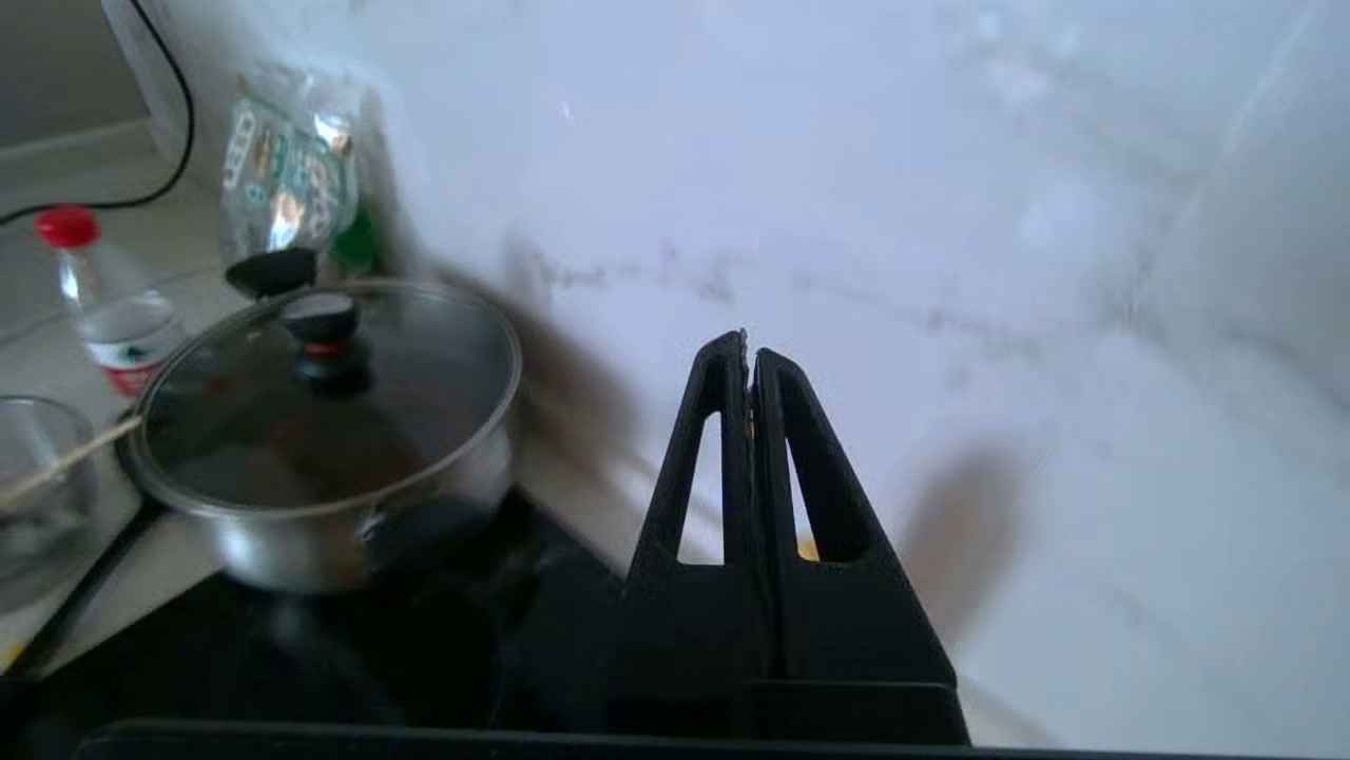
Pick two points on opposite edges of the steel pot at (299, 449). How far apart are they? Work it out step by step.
Real span ≈ 23.7 cm
Edge pixels: (178, 509), (518, 344)
Span in pixels = sqrt((518 - 178)^2 + (509 - 344)^2) = 378 px
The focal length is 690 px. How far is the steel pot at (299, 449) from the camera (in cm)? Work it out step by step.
Depth = focal length * real span / span in pixels = 690 * 23.7 / 378 = 43.3 cm
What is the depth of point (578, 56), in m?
0.405
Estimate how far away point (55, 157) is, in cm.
86.0
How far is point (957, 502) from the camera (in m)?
0.388
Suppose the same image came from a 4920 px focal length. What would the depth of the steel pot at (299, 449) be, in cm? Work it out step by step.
Depth = focal length * real span / span in pixels = 4920 * 23.7 / 378 = 308.5 cm
